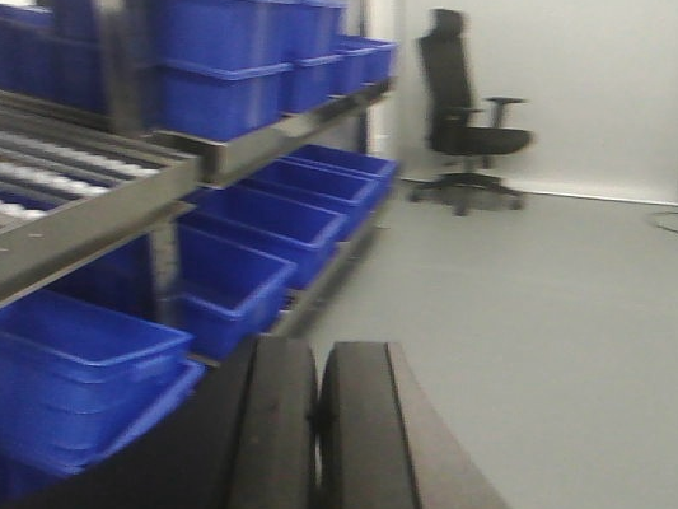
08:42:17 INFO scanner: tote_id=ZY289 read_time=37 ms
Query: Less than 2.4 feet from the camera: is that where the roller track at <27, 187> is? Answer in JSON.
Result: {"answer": false}
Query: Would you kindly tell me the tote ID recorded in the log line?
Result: The tote ID is ZY289.
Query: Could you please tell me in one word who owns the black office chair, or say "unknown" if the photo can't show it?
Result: Unknown
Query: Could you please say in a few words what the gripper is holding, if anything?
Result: Nothing that I can see.
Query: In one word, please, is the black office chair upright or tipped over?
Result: Upright
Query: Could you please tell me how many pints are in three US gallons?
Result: There are 24 US pints in three US gallons.
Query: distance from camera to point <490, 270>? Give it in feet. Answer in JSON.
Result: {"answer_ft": 8.5}
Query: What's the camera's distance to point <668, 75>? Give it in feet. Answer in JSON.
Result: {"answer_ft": 11.3}
